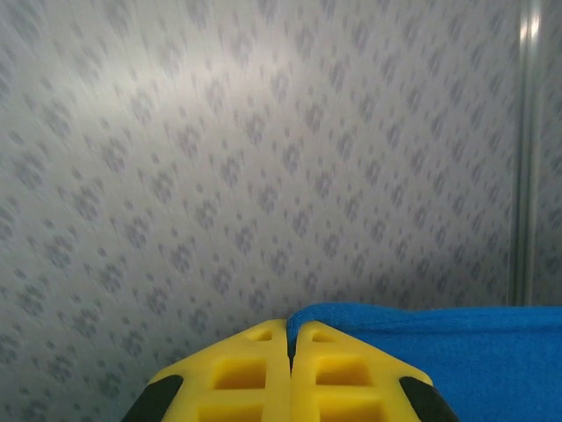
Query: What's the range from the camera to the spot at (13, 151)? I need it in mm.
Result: 480 millimetres.
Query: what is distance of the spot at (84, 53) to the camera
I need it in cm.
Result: 48.8 centimetres.
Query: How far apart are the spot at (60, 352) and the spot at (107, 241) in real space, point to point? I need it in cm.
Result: 20.2 centimetres.
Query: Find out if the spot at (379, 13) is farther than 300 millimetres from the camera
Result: Yes.
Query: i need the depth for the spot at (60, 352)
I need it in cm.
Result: 56.0 centimetres.
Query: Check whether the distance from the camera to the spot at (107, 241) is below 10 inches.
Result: No.
